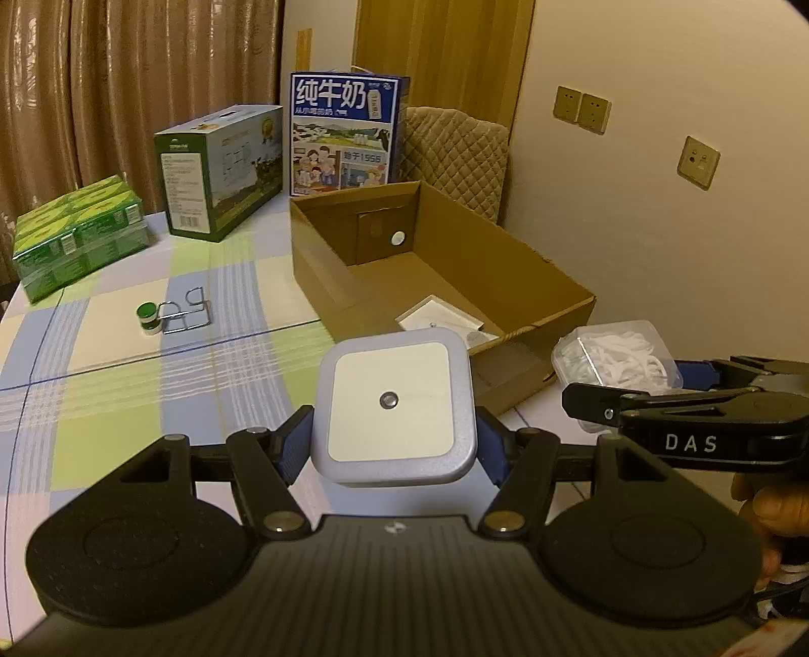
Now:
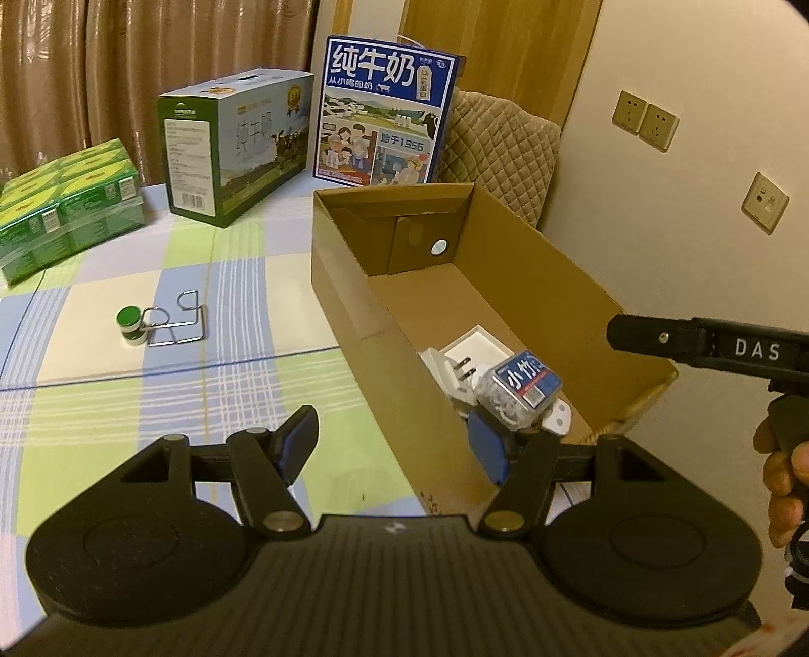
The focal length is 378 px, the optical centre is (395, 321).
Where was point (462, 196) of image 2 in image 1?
[410, 192]
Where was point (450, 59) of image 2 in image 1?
[394, 81]
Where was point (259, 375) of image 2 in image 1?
[256, 345]
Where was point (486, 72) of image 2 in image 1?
[433, 88]
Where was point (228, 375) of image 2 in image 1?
[231, 347]
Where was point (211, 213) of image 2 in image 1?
[206, 230]
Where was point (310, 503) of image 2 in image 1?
hidden
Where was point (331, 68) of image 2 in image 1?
[297, 100]
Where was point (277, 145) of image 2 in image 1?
[256, 170]
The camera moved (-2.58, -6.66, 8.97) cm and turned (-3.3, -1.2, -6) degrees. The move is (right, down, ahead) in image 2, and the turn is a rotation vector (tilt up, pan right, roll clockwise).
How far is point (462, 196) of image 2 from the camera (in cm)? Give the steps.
Match in image 1: (410, 192)
Lens distortion: small
Corrected for the turn = (410, 192) rotated by (3.3, 1.2, 6) degrees = (433, 170)
Shift in x = 433 - 462 = -29 px
Pixels from centre = 433 - 395 = 38 px
Depth = (focal length · move right - pixels from centre · move ahead) / shift = (378 · (-2.58) - 38 · 8.97) / (-29) = (-975.24 - 340.86) / (-29) = -1316.1 / (-29) = 45.4 cm
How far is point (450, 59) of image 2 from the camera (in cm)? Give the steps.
Match in image 1: (394, 81)
Lens distortion: too large to triangulate
Depth ≈ 46.8 cm
